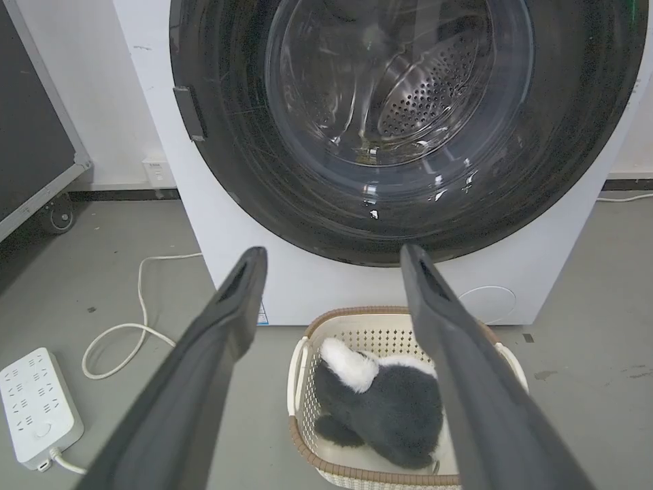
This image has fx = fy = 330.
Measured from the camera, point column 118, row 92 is 94.5 centimeters away.
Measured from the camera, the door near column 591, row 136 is 34.6 centimeters away.
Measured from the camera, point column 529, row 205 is 40.9 centimeters away.
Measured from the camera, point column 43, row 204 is 93.6 centimeters away.
